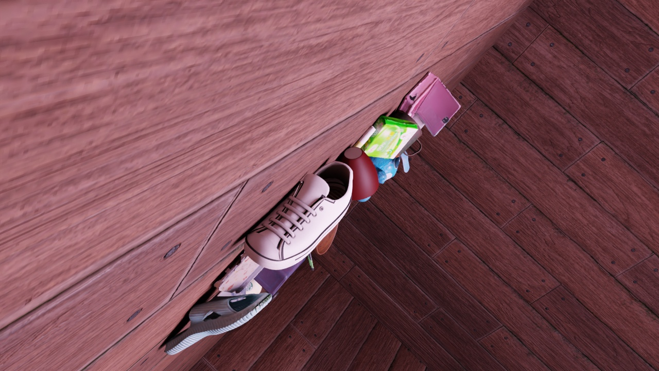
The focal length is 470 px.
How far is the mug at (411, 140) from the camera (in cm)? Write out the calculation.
Edges: (394, 111), (400, 155)
Actual span across the line of sight ≈ 10.7 cm
Span in the image = √((400 - 394)² + (155 - 111)²) = 44 px
Distance = focal length · actual span / span in the image = 470 · 10.7 / 44 = 114.3 cm
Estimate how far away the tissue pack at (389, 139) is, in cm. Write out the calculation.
Edges: (402, 119), (370, 157)
Actual span across the line of sight ≈ 10.6 cm
Span in the image = √((402 - 370)² + (157 - 119)²) = 50 px
Distance = focal length · actual span / span in the image = 470 · 10.6 / 50 = 99.6 cm
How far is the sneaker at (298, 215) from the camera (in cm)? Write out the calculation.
Edges: (351, 169), (257, 264)
Actual span across the line of sight ≈ 21.7 cm
Span in the image = √((351 - 257)² + (264 - 169)²) = 134 px
Distance = focal length · actual span / span in the image = 470 · 21.7 / 134 = 76.1 cm
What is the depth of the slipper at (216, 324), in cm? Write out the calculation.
Edges: (166, 342), (272, 297)
Actual span across the line of sight ≈ 22.2 cm
Span in the image = √((272 - 166)² + (342 - 297)²) = 115 px
Distance = focal length · actual span / span in the image = 470 · 22.2 / 115 = 90.7 cm
